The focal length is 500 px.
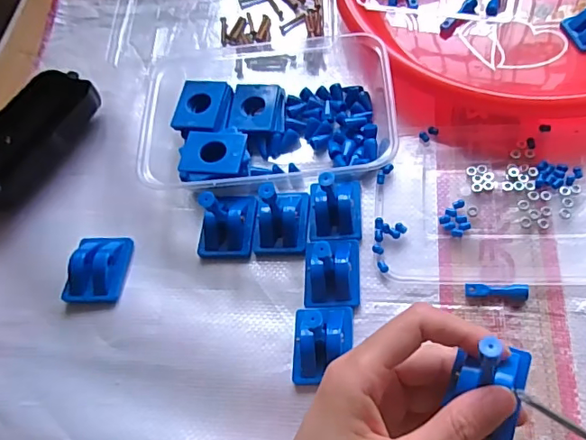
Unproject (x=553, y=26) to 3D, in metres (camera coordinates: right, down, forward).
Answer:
(0.205, -0.153, 0.367)

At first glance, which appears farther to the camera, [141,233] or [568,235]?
[141,233]

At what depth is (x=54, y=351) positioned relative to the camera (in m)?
0.34

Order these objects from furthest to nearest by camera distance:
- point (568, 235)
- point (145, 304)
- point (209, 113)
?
point (209, 113)
point (145, 304)
point (568, 235)

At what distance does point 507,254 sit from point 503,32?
0.19 meters

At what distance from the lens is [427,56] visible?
1.308ft

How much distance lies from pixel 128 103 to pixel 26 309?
167mm

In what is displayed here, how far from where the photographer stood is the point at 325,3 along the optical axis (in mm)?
398

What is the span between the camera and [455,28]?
390 millimetres

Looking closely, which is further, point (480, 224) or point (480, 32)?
point (480, 32)

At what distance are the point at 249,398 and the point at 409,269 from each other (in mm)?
120

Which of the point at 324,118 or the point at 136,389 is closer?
the point at 136,389

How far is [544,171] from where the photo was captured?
1.016ft

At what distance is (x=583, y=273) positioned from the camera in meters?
0.28

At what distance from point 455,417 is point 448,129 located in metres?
0.22

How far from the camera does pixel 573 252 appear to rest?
0.943 ft

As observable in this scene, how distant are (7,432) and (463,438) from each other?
0.26 metres

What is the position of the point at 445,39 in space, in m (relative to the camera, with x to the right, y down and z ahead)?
(0.125, -0.147, 0.394)

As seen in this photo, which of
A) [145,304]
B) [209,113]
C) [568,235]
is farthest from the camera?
[209,113]

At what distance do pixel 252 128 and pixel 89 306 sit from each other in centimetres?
15.6

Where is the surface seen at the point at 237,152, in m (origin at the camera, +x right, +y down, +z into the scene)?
(-0.034, -0.045, 0.352)

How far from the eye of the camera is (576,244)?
289 mm

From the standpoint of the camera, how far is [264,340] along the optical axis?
1.012 feet
